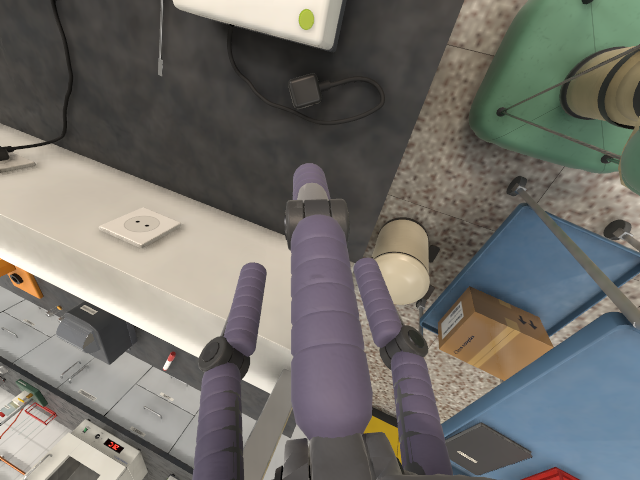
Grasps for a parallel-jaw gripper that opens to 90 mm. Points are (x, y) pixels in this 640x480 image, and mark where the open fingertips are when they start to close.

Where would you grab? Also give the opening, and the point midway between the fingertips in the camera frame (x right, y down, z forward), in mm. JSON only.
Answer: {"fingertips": [[304, 127], [321, 66]], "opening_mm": 81, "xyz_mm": [-11, -200, 380]}

